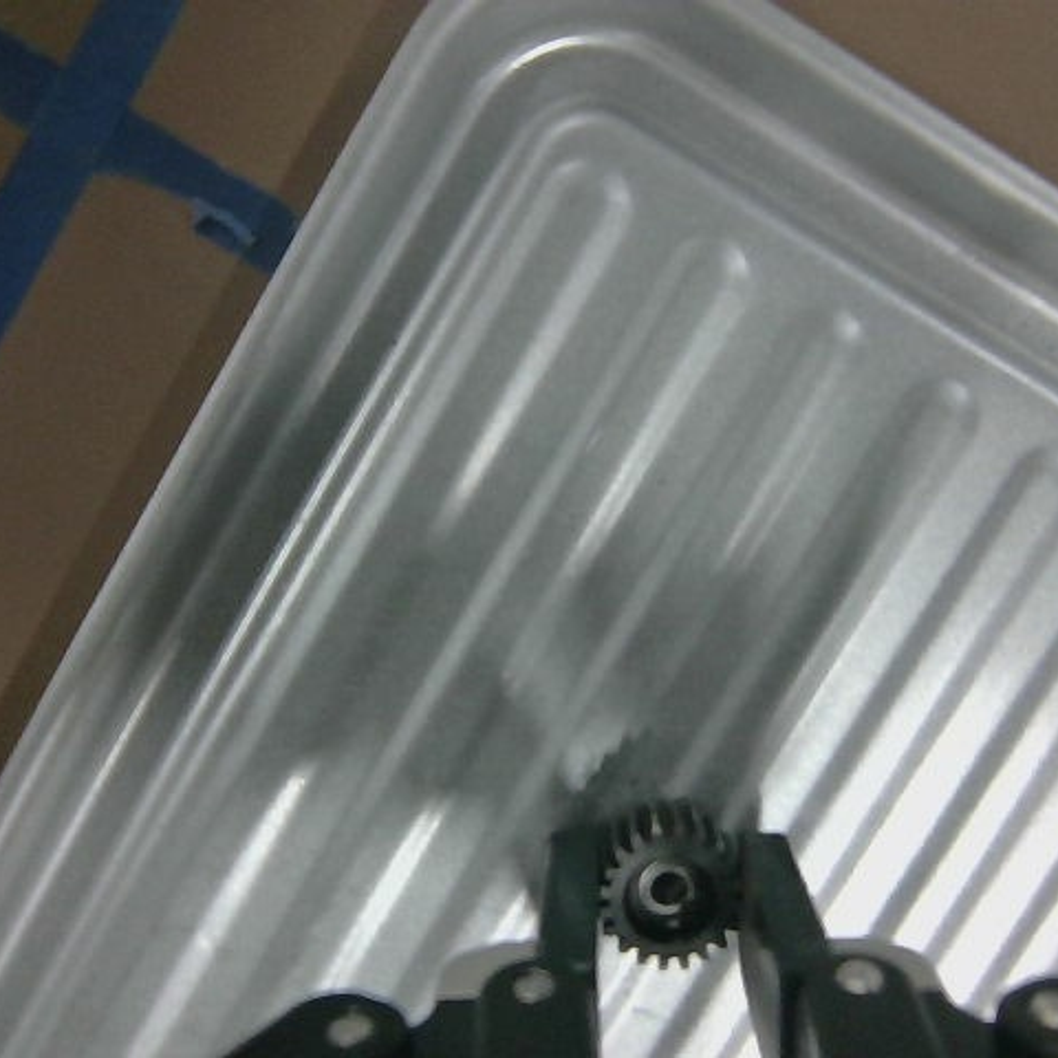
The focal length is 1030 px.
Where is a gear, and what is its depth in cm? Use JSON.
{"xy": [671, 865], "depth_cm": 14.6}
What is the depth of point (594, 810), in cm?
15.4
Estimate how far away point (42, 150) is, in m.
0.141
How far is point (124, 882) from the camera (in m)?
0.152
